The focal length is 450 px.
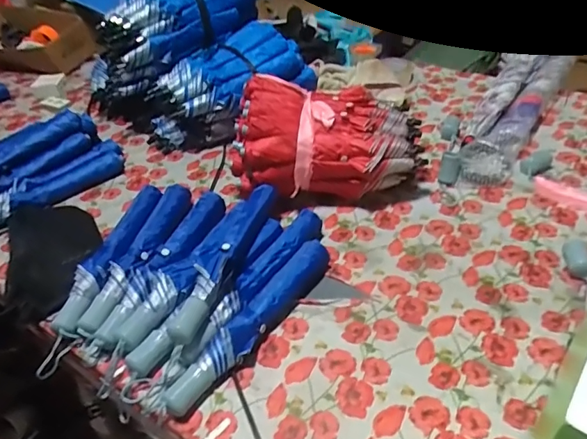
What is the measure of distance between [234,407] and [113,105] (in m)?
0.962

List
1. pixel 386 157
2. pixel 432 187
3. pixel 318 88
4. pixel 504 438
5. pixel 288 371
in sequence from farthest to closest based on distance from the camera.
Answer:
1. pixel 318 88
2. pixel 432 187
3. pixel 386 157
4. pixel 288 371
5. pixel 504 438

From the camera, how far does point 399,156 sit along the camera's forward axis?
32.75 inches

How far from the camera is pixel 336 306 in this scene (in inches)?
28.05

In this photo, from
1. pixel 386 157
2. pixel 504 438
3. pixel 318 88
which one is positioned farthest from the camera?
pixel 318 88

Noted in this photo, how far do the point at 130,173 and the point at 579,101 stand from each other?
3.519ft

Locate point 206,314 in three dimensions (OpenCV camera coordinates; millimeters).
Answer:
(-123, 135, 647)

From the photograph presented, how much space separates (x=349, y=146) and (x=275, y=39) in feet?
1.380

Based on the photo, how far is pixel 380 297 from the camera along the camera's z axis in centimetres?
72.1

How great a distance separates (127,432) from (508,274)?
1.036 meters

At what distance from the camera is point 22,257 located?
0.758 metres

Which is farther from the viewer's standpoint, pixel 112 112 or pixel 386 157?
pixel 112 112

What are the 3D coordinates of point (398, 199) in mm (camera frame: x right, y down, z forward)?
(211, -40, 912)

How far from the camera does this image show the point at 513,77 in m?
1.142

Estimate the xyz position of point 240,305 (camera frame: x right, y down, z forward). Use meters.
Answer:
(-0.079, 0.129, 0.685)

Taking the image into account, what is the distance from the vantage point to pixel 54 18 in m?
1.597

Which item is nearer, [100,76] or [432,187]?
[432,187]

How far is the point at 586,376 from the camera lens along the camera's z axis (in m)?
0.352

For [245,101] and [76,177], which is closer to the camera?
[245,101]

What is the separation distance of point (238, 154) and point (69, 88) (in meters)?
0.859

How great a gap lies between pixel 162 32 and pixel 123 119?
302 mm

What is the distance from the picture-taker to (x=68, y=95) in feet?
4.472

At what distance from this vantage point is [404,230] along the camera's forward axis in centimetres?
84.3
